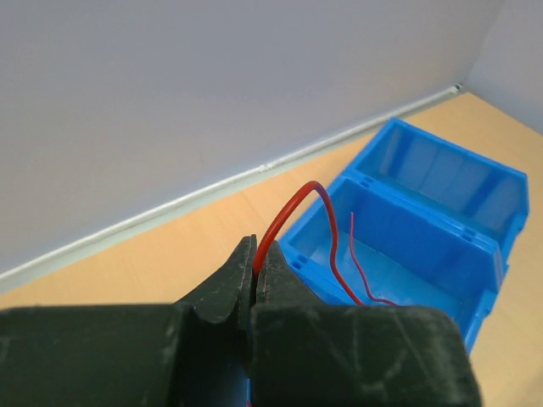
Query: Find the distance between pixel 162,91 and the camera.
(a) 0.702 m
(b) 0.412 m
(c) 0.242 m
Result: b
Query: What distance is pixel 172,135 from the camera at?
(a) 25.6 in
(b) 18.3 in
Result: b
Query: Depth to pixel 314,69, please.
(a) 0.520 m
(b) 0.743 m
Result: a
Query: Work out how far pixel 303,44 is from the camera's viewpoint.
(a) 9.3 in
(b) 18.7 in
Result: b
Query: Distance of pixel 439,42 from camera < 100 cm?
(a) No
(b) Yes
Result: b
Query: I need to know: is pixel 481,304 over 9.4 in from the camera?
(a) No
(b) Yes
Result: b
